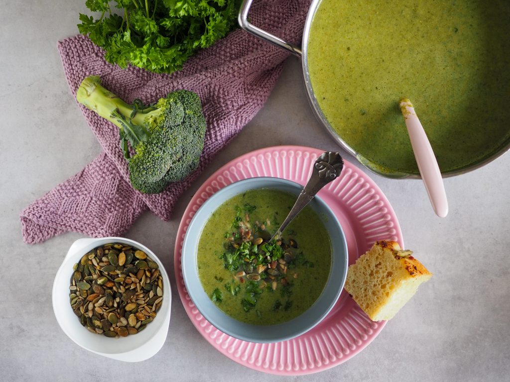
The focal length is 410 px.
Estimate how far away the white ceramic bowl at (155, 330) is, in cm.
41.0
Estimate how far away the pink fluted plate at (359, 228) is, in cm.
41.4
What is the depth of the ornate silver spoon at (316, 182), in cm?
37.0
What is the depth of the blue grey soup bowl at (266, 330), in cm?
38.3
